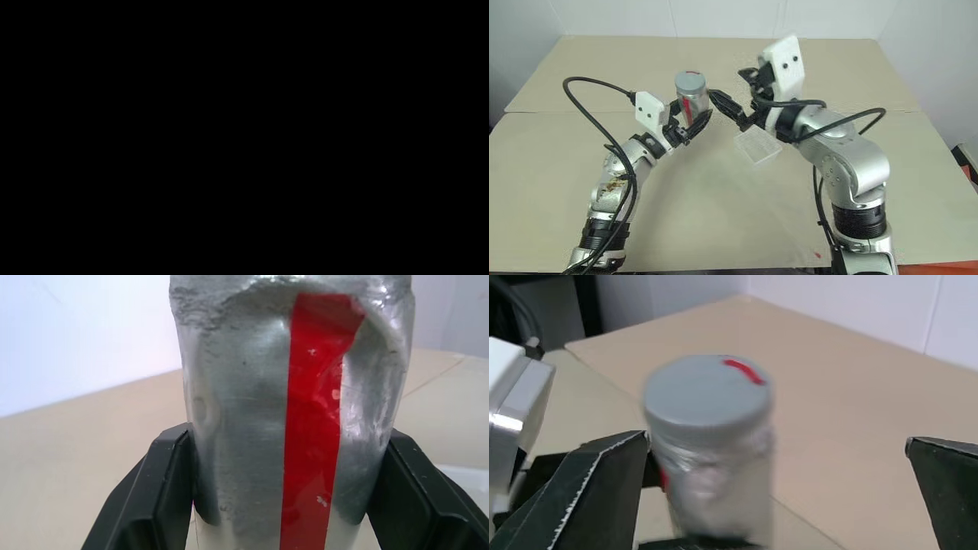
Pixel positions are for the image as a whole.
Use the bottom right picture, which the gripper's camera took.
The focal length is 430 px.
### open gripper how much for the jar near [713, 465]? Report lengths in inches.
1.7

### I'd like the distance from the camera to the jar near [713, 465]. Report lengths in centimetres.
14.7

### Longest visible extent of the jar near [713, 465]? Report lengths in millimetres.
69

